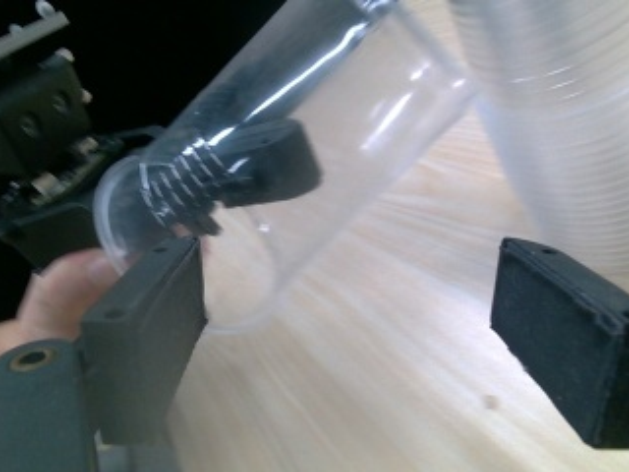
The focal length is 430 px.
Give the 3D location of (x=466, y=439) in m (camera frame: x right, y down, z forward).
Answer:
(0.065, 0.087, 0.181)

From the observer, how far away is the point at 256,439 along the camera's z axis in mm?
247

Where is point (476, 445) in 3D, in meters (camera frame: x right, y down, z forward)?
(0.068, 0.087, 0.178)

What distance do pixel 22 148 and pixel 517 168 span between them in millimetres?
194

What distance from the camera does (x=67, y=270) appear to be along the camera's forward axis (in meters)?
0.16

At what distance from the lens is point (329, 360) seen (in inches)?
9.95

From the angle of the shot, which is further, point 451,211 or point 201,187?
point 451,211

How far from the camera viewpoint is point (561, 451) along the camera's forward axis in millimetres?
159

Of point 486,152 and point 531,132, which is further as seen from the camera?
point 486,152

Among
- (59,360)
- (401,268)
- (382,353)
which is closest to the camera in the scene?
(59,360)

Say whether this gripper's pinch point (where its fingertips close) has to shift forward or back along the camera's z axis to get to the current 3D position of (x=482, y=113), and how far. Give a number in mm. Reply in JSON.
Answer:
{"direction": "forward", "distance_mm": 56}

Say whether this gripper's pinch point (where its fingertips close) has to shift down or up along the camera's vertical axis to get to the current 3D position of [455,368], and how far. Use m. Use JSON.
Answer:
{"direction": "down", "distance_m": 0.055}

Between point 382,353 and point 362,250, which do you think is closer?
point 382,353

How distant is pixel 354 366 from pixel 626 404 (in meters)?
0.18

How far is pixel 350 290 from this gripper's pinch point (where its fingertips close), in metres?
0.17

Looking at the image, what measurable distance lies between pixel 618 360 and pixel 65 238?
0.563ft

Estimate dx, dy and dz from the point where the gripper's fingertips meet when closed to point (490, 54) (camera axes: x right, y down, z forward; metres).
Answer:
(0.052, -0.070, 0.031)

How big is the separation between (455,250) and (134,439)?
0.21m

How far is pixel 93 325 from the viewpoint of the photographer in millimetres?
64

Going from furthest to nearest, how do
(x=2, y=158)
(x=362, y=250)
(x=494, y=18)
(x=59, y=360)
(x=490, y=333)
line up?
(x=362, y=250)
(x=490, y=333)
(x=2, y=158)
(x=494, y=18)
(x=59, y=360)

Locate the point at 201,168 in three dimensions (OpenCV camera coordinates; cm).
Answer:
(-3.8, -2.3, 14.3)

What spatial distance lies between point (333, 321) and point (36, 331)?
16.0 centimetres

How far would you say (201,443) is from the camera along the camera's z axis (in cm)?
27.1

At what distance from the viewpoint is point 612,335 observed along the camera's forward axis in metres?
0.07

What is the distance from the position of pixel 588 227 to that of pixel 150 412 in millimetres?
174

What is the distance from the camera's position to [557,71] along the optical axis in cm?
13.2

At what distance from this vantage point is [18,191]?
0.17 metres
